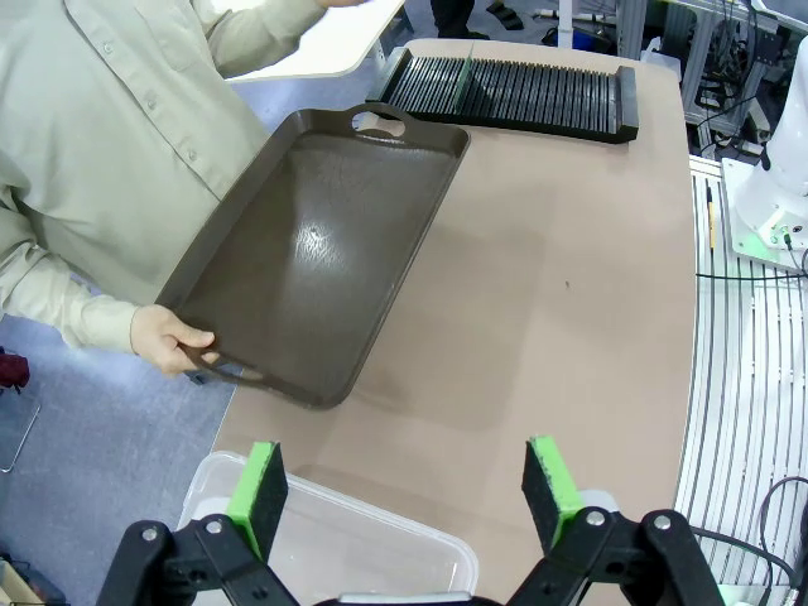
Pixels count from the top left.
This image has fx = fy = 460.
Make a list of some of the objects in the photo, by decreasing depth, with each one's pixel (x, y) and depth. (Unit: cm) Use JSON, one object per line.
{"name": "black slotted rack", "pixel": [601, 106], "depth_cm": 68.9}
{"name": "clear plastic container", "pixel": [327, 543], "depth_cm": 50.5}

